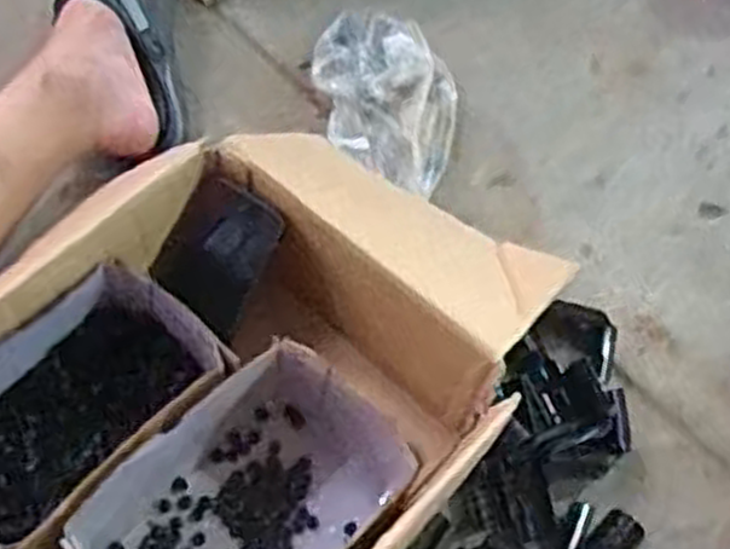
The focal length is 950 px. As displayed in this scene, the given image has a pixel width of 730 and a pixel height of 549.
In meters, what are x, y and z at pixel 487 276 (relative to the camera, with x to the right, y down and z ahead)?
(0.089, 0.002, 0.710)

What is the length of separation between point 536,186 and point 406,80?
0.506ft

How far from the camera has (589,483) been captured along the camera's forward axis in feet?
2.475

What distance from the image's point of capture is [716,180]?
89.9 centimetres

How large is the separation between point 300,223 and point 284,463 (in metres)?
0.184

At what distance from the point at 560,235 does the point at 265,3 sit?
1.231 feet

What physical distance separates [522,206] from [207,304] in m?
0.309

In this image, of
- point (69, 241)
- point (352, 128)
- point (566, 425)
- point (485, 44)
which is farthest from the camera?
point (485, 44)

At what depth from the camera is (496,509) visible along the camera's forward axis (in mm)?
736

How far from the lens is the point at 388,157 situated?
2.851 feet

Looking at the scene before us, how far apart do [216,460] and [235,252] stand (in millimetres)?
160

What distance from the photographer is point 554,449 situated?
0.754 meters

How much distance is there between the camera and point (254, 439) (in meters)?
0.719

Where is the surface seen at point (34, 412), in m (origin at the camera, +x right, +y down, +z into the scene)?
(-0.249, 0.104, 0.699)

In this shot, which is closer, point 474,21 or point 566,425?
point 566,425

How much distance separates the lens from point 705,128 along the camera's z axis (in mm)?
927

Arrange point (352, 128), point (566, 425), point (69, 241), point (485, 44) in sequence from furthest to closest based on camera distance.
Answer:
point (485, 44) → point (352, 128) → point (566, 425) → point (69, 241)

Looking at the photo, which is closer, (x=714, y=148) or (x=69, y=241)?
(x=69, y=241)

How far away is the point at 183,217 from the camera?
0.729 meters

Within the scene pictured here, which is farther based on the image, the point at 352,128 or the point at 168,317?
the point at 352,128

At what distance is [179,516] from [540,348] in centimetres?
32.5

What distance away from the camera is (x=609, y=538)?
734mm

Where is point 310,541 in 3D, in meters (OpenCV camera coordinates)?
(-0.041, 0.199, 0.700)
